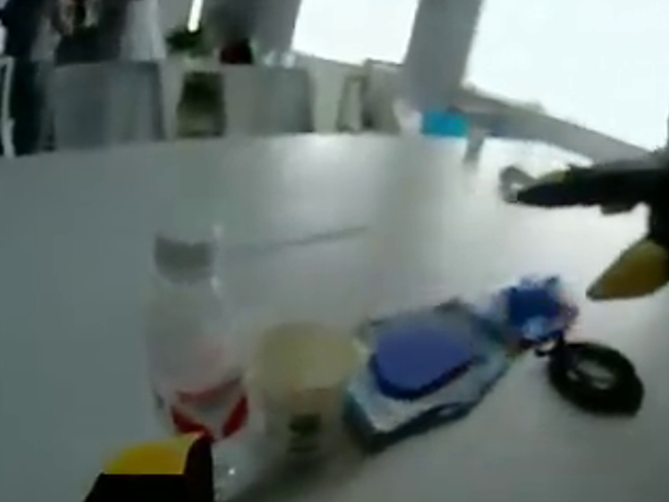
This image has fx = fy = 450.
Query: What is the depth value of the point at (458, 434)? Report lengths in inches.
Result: 13 in
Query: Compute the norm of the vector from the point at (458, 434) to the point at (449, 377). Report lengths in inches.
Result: 3 in
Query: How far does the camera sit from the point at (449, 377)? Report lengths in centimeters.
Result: 39 cm
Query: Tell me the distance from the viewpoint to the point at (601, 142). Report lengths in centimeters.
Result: 220 cm
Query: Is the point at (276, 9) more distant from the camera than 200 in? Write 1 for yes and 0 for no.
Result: 0
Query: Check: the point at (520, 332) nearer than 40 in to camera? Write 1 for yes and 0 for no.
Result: 1
